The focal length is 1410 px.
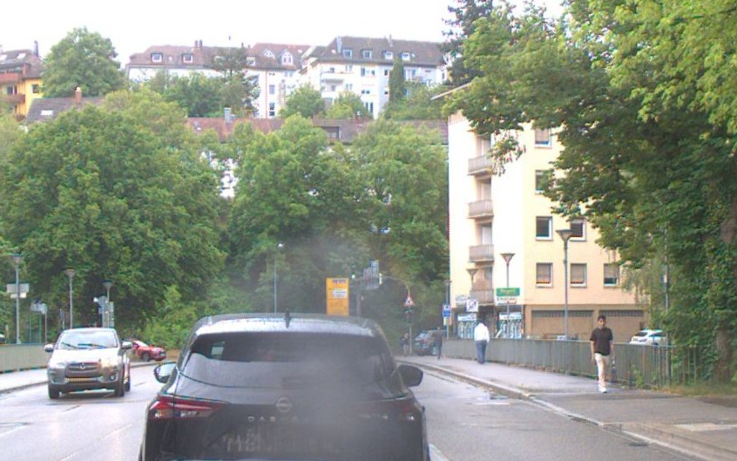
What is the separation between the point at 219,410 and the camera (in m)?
7.88

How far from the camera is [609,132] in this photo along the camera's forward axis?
3573cm

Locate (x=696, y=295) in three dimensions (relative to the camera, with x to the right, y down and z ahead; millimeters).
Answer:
(7393, 1412, 31839)

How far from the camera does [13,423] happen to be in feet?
81.7

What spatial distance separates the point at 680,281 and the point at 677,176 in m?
2.31

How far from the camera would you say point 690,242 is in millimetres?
31533

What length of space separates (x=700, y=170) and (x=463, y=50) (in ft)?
26.8

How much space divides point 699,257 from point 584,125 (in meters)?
3.85

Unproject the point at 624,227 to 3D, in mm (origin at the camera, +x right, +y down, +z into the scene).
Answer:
(7019, -74, 38832)

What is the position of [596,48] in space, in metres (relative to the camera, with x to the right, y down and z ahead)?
(4.86, -3.69, 30.43)

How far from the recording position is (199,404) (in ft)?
26.0

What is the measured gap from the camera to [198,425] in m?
7.85

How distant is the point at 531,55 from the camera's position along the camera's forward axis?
102ft

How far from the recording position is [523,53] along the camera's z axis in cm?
3645

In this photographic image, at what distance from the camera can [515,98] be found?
33.4 metres

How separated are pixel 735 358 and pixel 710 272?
191cm
